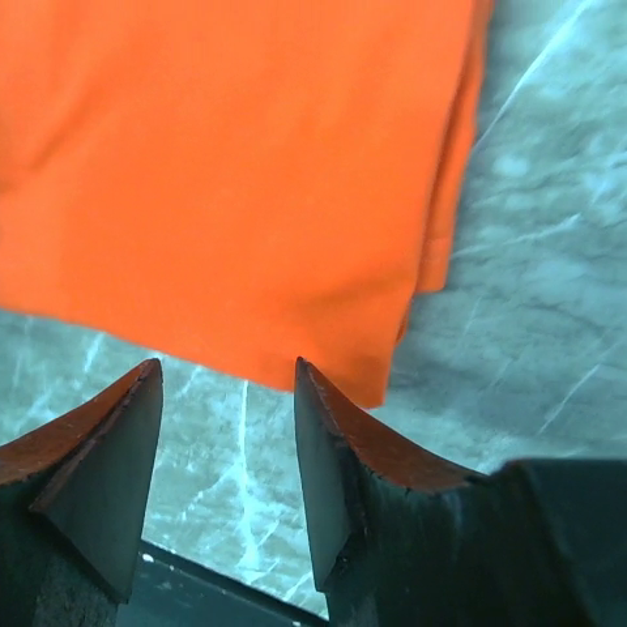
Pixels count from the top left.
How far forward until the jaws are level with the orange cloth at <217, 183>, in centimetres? 6.1 cm
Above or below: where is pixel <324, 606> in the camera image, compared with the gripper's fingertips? below
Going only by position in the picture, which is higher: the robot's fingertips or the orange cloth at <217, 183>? the orange cloth at <217, 183>
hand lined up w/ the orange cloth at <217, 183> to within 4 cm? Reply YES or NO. YES
